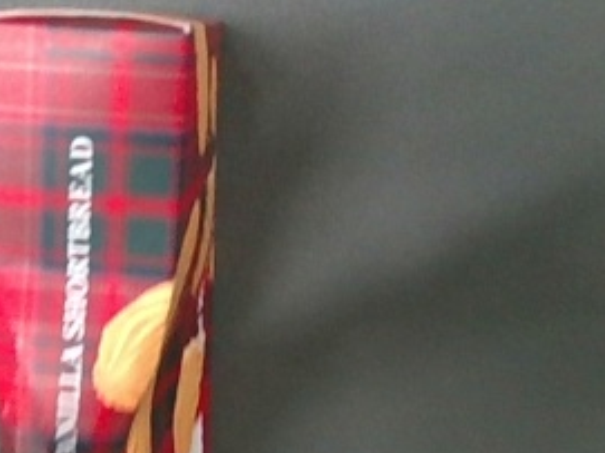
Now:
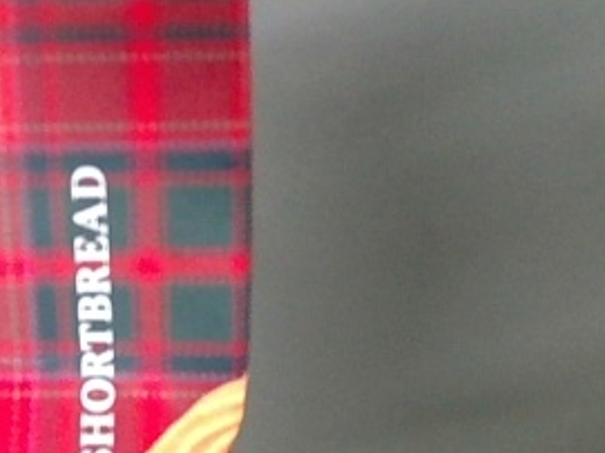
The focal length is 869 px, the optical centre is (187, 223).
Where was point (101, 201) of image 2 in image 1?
moved
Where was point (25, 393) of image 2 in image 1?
moved
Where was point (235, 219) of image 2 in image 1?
moved
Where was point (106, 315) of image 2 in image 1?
moved
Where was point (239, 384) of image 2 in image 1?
moved
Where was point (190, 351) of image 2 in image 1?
moved
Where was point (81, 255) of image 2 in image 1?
moved
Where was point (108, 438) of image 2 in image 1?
moved
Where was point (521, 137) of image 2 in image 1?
out of view
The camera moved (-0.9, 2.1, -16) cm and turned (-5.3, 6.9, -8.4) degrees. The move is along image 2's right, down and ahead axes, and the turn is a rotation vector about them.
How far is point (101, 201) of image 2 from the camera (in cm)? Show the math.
In image 1: it moved, so can't triangulate
Depth by eye ≈ 10.1 cm
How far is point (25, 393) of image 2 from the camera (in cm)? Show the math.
In image 1: it moved, so can't triangulate
Depth by eye ≈ 10.6 cm
